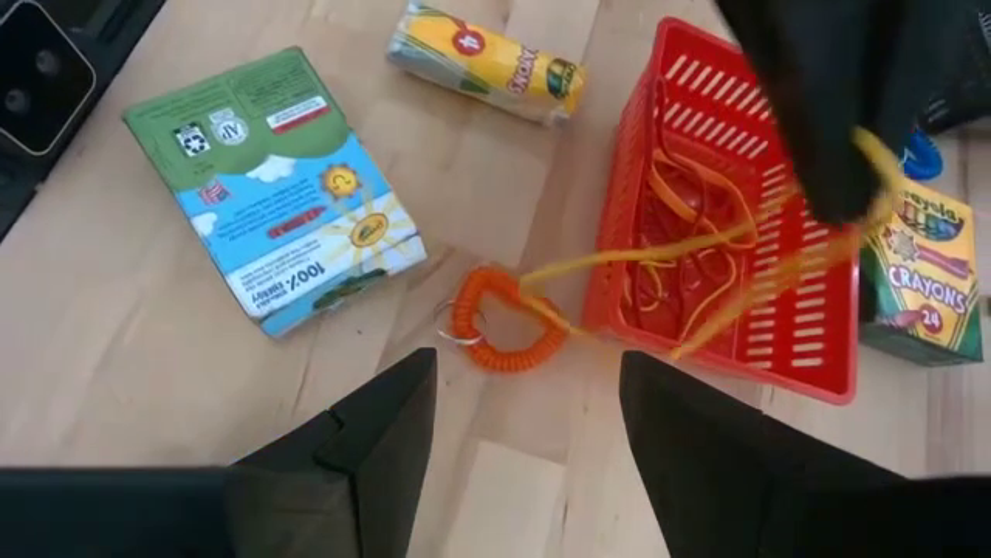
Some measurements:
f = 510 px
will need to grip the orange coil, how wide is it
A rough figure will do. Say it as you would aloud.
forty-nine millimetres
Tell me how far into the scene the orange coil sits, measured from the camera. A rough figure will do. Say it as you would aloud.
two hundred twenty-nine millimetres
